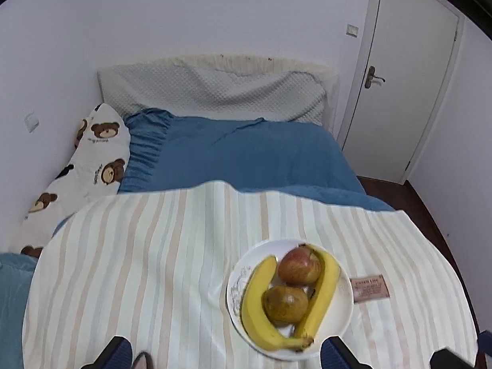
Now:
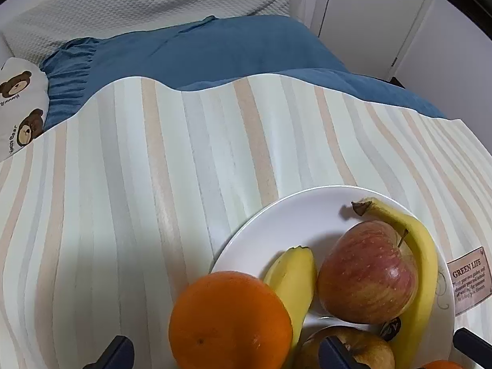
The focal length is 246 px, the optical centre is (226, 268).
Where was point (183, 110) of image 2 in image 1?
[238, 203]
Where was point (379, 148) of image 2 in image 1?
[325, 228]
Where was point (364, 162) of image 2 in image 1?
[314, 234]
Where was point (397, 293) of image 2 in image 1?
[305, 271]
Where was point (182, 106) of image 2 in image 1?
[238, 201]
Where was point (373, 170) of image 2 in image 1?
[317, 238]
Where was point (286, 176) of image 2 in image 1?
[274, 236]
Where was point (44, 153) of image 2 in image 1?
[173, 201]
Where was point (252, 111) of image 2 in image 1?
[265, 208]
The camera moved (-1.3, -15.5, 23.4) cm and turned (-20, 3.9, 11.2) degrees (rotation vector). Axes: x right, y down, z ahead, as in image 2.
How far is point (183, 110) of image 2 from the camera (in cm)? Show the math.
Match in image 1: (238, 203)
Lens distortion: too large to triangulate
Depth by eye ≈ 16.0 cm
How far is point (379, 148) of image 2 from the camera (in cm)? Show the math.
Match in image 1: (325, 228)
Lens distortion: too large to triangulate
Depth by eye ≈ 18.4 cm
